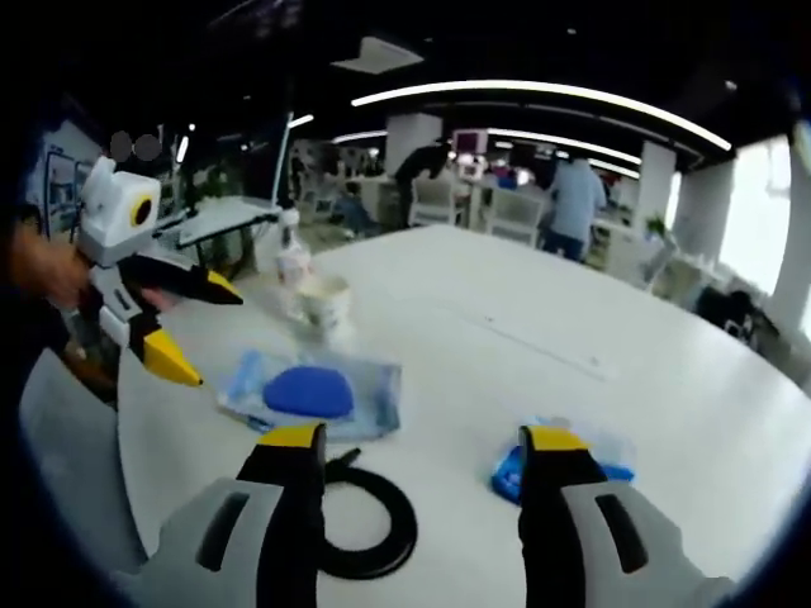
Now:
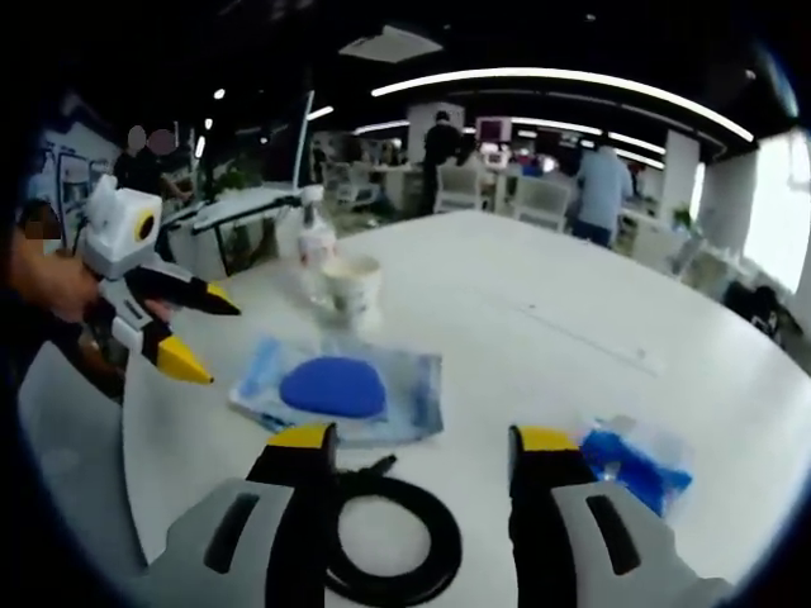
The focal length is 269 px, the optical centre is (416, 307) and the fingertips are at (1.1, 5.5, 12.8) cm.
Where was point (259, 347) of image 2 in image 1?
[243, 357]
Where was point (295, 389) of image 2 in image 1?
[276, 395]
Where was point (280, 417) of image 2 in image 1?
[264, 418]
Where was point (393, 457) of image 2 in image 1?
[358, 450]
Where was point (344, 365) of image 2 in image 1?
[317, 373]
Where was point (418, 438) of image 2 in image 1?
[380, 435]
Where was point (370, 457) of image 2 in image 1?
[339, 450]
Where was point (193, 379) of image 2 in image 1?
[182, 380]
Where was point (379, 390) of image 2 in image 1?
[347, 395]
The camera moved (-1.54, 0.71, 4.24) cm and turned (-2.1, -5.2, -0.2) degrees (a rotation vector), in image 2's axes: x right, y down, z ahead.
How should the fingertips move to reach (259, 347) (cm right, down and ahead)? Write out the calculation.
Match in image 1: (243, 357)
Lens distortion: too large to triangulate
Depth by eye ≈ 26.5 cm
Right of the camera ≈ -17.9 cm
Down from the camera ≈ 4.5 cm
Offset = (right, down, depth) - fingertips = (-17.9, 4.5, 26.5) - (1.1, 5.5, 12.8) = (-19.0, -1.0, 13.7) cm
If I closed now, would that point be between the fingertips? no
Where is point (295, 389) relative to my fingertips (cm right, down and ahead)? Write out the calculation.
Match in image 1: (276, 395)
Lens distortion: too large to triangulate
Depth by eye ≈ 24.1 cm
Right of the camera ≈ -12.1 cm
Down from the camera ≈ 8.2 cm
Offset = (right, down, depth) - fingertips = (-12.1, 8.2, 24.1) - (1.1, 5.5, 12.8) = (-13.2, 2.7, 11.3) cm
If I closed now, would that point be between the fingertips? no
